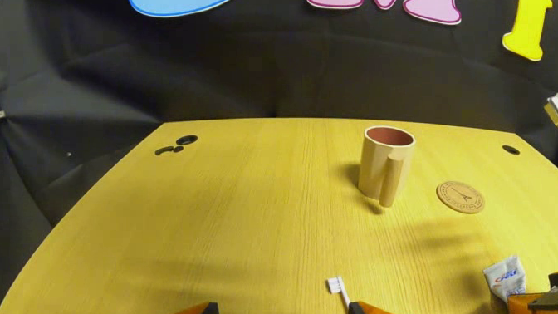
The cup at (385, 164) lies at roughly 0.357 metres from the camera.
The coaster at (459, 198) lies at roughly 0.381 metres from the camera.
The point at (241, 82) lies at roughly 0.622 metres from the camera.
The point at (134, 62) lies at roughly 0.551 metres from the camera.
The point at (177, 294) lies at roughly 0.247 metres from the camera.
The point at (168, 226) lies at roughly 0.353 metres from the camera.
